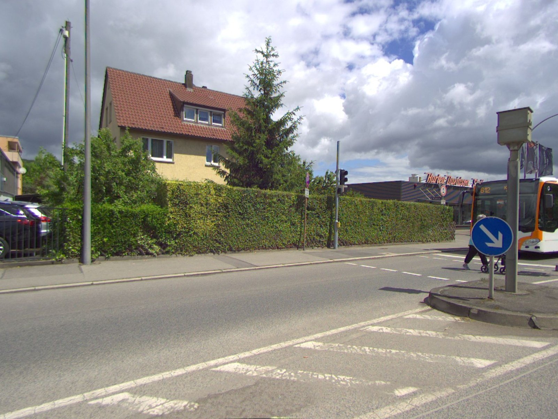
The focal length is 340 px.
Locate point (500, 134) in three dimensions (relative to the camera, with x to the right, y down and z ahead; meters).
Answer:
(3.58, -1.16, 5.72)

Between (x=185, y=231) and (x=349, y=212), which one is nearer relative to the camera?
(x=185, y=231)

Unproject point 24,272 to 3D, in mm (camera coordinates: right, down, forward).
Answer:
(-5575, 1337, 7290)

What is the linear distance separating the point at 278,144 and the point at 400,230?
7.39 m

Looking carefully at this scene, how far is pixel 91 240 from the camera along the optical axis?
8.91 m

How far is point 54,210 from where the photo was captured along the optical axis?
8.72m

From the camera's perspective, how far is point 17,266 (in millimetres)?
7820

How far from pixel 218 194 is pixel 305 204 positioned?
13.0ft

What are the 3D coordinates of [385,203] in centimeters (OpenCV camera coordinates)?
(504, -29, 1649)

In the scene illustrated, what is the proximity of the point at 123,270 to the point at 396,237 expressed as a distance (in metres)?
13.1

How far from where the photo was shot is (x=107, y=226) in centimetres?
909

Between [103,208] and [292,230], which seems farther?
[292,230]

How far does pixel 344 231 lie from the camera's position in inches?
585

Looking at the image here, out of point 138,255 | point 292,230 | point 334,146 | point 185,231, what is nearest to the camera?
point 138,255

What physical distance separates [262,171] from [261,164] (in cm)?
43

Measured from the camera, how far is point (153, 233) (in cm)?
995

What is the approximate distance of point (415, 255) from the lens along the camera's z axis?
41.1 ft

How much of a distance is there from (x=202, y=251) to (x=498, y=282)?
786 cm

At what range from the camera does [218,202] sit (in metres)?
11.0

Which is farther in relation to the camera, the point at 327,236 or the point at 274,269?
the point at 327,236

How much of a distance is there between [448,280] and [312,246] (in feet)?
20.7

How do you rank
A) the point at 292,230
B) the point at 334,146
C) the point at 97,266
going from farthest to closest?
the point at 334,146
the point at 292,230
the point at 97,266

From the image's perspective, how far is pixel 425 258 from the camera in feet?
38.1
